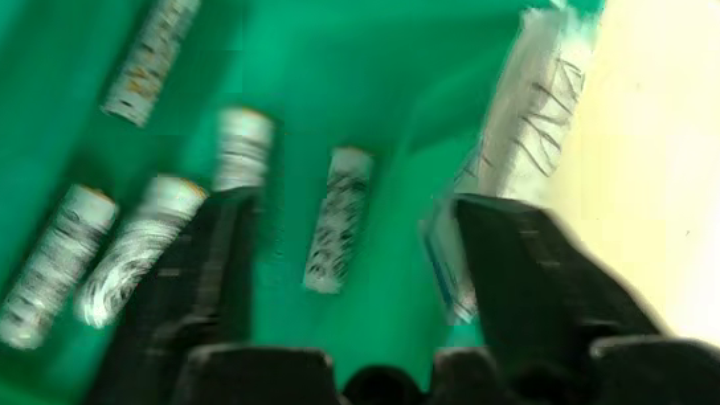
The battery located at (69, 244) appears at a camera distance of 173 mm.
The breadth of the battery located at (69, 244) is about 17 mm.
